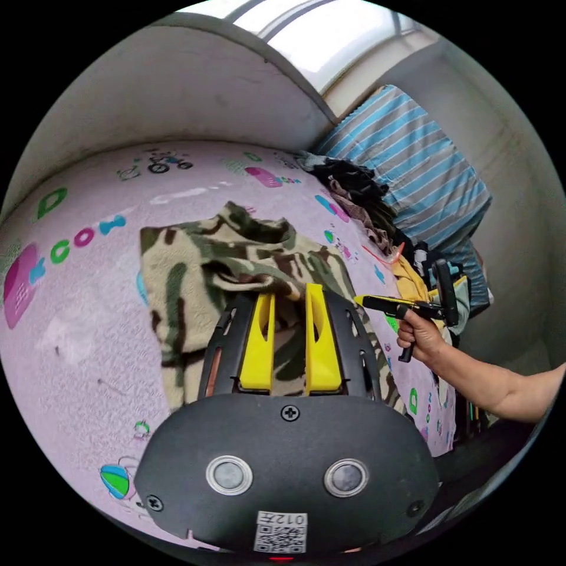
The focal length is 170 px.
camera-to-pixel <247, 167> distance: 611 millimeters
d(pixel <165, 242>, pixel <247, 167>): 597 millimeters
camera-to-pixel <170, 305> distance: 204 millimeters
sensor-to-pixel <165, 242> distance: 228 millimeters
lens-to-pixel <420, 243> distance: 1196 millimeters
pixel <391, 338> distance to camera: 559 millimeters
